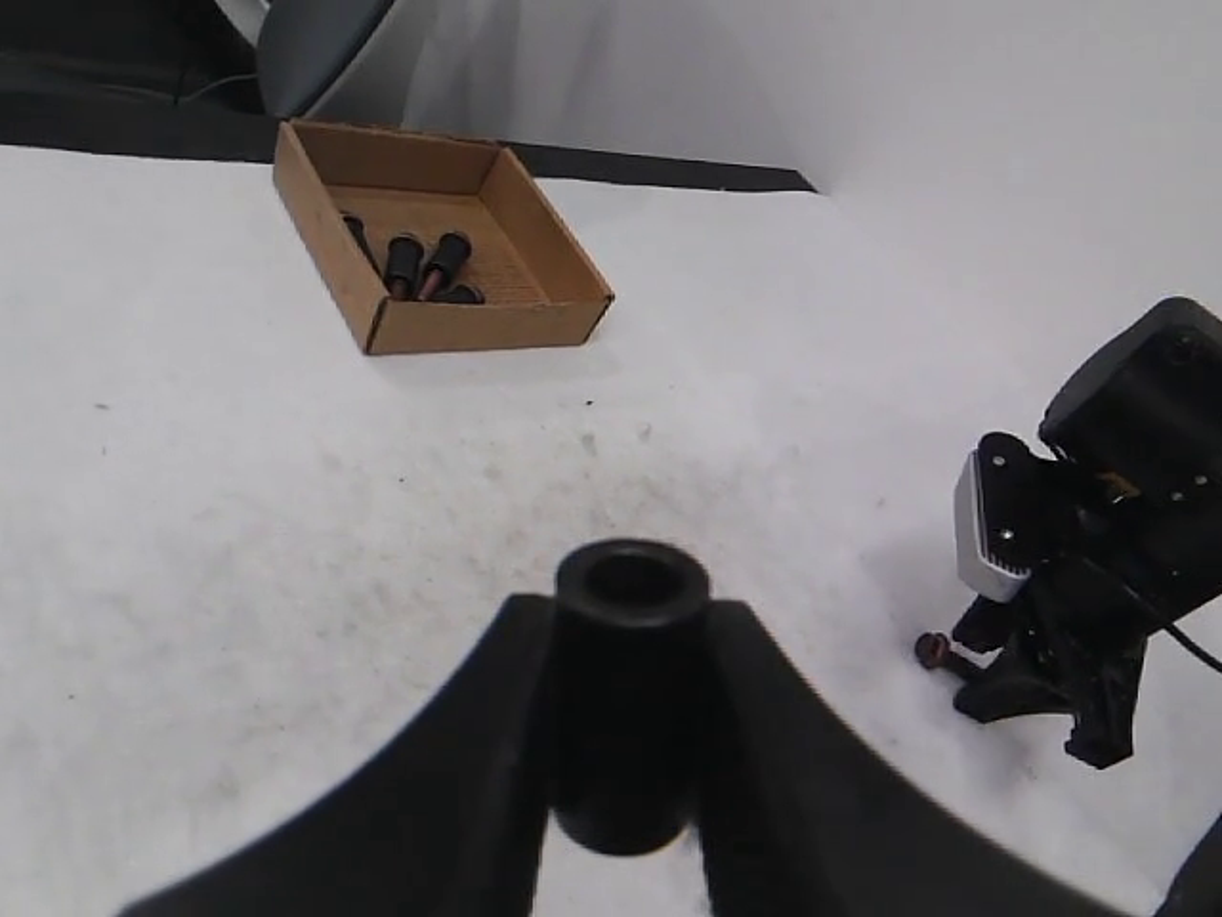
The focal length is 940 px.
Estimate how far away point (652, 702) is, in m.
0.104
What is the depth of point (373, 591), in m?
0.387
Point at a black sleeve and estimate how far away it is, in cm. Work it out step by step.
Location: (629, 698)
Endpoints: (630, 539), (630, 854)
Apparent span = 854 - 539 = 315 px
Real span: about 3.7 cm
Depth = focal length * real span / apparent span = 940 * 3.7 / 315 = 11.0 cm
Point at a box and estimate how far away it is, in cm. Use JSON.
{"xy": [487, 323], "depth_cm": 52.0}
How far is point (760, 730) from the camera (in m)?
0.085
